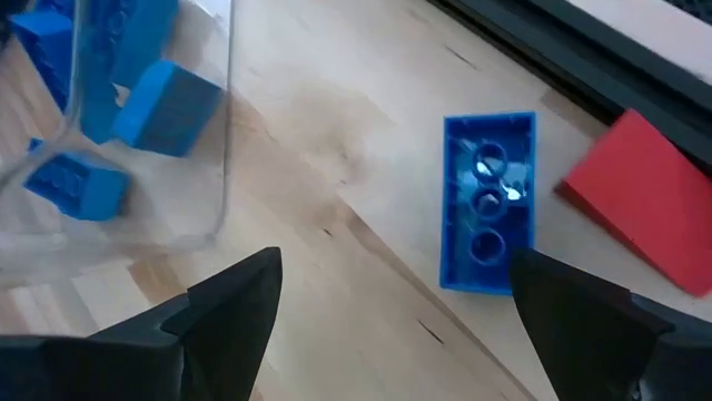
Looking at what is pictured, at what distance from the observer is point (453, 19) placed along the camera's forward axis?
0.523 feet

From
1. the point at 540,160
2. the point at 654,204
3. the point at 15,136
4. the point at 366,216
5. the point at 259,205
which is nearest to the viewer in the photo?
the point at 654,204

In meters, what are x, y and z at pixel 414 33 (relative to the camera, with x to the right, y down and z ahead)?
(0.025, -0.078, 0.166)

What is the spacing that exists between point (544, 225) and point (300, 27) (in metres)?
0.154

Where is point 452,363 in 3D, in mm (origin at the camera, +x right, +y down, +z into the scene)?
(38, 68, 150)

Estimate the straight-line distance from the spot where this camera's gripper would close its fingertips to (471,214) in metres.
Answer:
0.041

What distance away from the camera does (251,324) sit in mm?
84

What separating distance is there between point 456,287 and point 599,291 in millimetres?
58

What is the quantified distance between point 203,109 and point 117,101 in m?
0.060

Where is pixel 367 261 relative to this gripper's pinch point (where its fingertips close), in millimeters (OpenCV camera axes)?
(-8, 9, 58)

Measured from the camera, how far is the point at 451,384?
0.149 m

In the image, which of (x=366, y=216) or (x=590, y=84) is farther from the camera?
(x=366, y=216)

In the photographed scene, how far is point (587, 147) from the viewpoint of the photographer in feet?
0.449

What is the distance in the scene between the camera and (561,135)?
0.140 m

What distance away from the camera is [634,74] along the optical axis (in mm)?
120

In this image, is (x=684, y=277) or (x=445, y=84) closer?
(x=684, y=277)

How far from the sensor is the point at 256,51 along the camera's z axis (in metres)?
0.199

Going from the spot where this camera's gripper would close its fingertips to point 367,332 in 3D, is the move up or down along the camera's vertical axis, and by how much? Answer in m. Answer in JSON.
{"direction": "down", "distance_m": 0.041}

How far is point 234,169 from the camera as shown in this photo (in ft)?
0.654

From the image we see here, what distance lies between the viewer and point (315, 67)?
18.4cm

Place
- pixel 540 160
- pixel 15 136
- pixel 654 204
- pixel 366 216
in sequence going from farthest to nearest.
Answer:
1. pixel 15 136
2. pixel 366 216
3. pixel 540 160
4. pixel 654 204

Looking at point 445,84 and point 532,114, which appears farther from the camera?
point 445,84

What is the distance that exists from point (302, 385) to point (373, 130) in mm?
128

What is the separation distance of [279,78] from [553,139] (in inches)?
5.38

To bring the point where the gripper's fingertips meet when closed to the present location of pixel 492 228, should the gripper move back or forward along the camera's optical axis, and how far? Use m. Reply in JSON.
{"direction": "forward", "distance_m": 0.019}

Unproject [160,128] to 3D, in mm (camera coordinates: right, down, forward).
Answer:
(-103, -38, 184)

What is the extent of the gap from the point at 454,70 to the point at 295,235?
0.108 m
